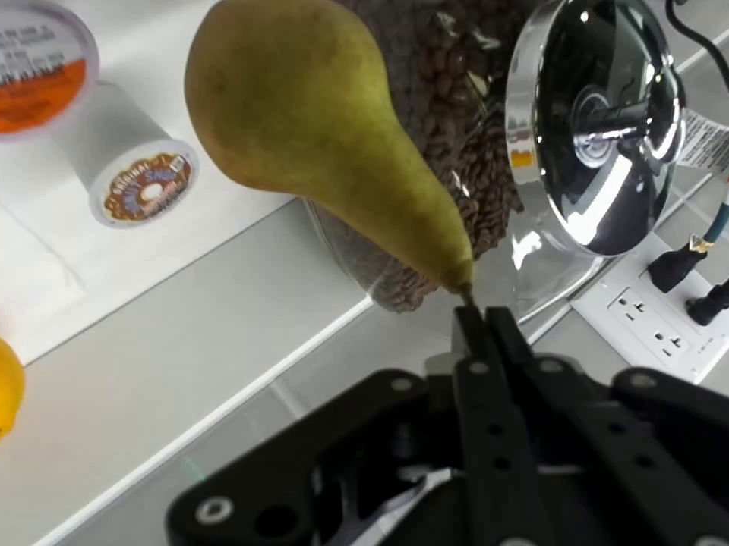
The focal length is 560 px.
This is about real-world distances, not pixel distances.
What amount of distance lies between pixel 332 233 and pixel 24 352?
20.4cm

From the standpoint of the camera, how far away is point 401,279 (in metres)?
0.330

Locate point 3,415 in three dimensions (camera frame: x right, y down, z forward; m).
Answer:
(-0.175, 0.069, 0.277)

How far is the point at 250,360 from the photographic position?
0.384m

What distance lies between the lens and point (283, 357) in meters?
0.388

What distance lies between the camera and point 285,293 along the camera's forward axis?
40.8cm

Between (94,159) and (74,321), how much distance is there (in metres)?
0.180

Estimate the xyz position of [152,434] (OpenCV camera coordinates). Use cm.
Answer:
(-13.4, 10.2, 35.7)

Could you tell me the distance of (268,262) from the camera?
0.416 meters

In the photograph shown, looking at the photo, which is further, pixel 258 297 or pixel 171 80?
pixel 258 297

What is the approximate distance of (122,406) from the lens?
1.187ft

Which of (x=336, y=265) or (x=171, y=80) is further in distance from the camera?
(x=336, y=265)

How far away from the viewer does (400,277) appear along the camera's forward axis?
328 mm

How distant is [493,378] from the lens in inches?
4.72

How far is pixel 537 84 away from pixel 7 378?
0.284 metres

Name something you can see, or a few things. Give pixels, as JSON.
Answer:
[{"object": "pear", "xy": [320, 114]}]

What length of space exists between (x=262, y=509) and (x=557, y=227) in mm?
198

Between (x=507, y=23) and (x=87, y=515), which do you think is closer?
(x=507, y=23)
